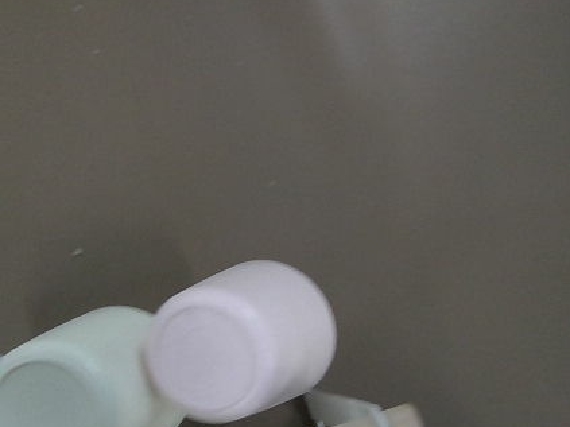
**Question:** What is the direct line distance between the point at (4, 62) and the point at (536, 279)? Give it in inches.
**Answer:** ~15.7 inches

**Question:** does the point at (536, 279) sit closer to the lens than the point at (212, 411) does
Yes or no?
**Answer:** no

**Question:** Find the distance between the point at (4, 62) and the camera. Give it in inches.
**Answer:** ~17.0 inches

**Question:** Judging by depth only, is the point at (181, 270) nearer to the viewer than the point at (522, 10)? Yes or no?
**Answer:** yes

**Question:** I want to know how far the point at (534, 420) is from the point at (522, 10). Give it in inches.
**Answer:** ~12.2 inches

